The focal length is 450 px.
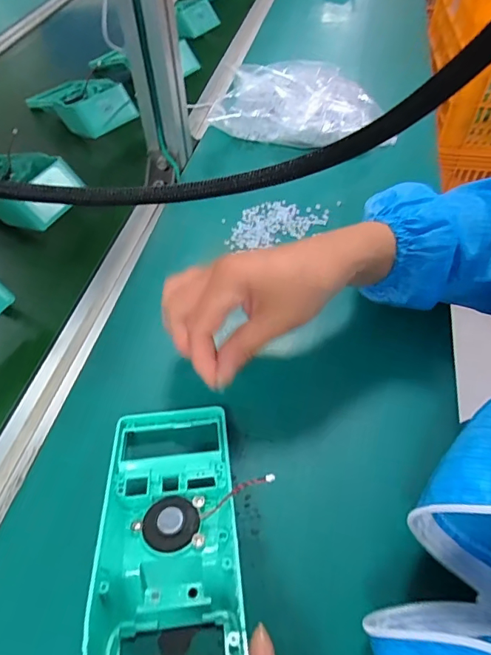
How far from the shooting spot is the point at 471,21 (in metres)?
0.938

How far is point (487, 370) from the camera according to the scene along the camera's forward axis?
1069mm

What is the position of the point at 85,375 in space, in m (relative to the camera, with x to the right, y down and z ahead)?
(-0.135, 0.038, 0.385)

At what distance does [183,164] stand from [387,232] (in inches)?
11.62

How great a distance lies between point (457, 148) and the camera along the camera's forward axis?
1.105 m

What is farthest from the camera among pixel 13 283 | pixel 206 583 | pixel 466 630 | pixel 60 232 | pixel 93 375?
pixel 60 232

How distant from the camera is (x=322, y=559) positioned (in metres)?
0.312

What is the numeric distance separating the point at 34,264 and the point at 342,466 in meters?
0.355

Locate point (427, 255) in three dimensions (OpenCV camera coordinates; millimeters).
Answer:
(129, -53, 320)

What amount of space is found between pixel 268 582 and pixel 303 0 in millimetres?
1062

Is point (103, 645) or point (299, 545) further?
point (299, 545)

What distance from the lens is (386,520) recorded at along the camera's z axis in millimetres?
325

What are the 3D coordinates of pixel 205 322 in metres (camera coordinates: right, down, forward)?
(-0.026, -0.005, 0.288)

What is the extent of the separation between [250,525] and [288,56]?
1.125m

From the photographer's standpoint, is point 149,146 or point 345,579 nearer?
point 345,579

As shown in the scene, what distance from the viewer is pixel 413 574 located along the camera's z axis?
0.307 meters

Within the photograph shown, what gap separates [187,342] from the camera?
299 millimetres

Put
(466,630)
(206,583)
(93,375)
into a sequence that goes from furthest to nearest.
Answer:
(93,375) → (206,583) → (466,630)

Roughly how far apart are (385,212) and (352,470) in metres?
0.193

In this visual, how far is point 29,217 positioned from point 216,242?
0.641ft

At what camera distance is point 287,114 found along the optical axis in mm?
521

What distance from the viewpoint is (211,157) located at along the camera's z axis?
0.530 m

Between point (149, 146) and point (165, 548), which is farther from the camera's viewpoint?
point (149, 146)
